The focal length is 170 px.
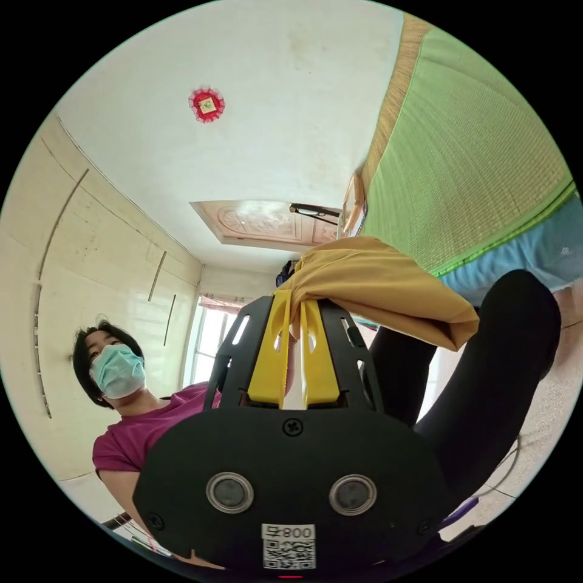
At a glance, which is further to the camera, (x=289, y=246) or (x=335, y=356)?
(x=289, y=246)

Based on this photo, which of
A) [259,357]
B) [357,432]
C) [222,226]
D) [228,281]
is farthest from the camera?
[228,281]

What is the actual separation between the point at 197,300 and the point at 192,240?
1.480 meters

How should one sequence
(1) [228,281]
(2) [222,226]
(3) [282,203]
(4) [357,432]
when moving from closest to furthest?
(4) [357,432], (3) [282,203], (2) [222,226], (1) [228,281]

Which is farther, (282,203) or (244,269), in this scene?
(244,269)

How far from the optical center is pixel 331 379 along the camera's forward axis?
0.213 ft

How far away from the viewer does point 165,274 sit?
2.460 meters

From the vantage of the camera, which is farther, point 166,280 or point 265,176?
point 166,280

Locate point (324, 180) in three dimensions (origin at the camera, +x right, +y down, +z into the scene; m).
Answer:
(0.234, -0.913, 1.130)

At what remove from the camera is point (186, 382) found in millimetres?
3240

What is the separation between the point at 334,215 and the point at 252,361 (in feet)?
5.455

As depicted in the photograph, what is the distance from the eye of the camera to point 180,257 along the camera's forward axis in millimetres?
2761

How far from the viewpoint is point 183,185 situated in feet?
4.151

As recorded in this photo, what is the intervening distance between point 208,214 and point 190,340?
2.818 meters

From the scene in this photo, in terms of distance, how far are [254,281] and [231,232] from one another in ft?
4.192

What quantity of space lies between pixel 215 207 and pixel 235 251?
1.034 metres

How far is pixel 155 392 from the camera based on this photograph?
2.384 metres

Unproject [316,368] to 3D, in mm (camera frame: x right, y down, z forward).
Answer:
(9, 31, 70)

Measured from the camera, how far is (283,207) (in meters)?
1.637

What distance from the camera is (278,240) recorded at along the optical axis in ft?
7.827

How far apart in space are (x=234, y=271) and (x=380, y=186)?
129.69 inches

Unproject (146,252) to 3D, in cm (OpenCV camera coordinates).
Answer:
(-224.3, -68.2, 194.3)

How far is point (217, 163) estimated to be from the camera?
1.036 metres
